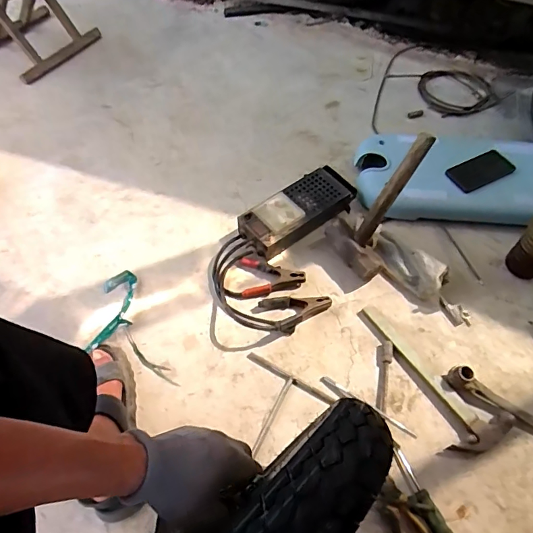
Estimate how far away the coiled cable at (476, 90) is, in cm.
136.2
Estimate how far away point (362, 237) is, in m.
0.864
